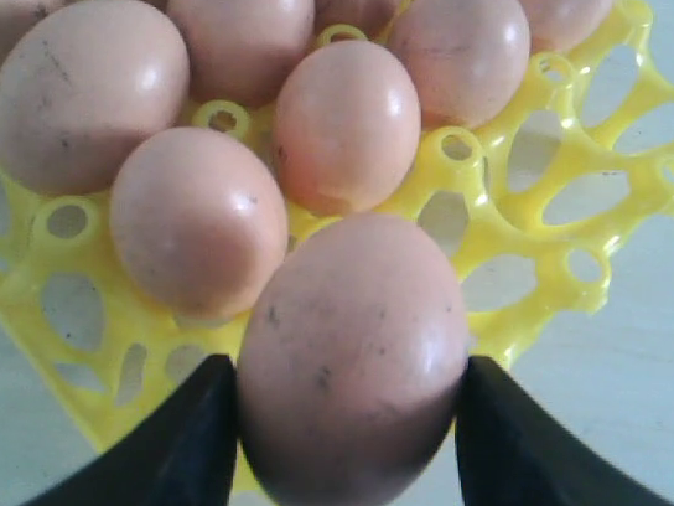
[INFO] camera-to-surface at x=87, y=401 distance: 17.0 centimeters
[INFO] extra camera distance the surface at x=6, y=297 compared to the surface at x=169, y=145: 2.4 centimeters
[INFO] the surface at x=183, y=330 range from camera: 16.6 centimeters
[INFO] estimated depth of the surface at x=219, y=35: 17.5 centimeters
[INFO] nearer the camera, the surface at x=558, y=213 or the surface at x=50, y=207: the surface at x=50, y=207
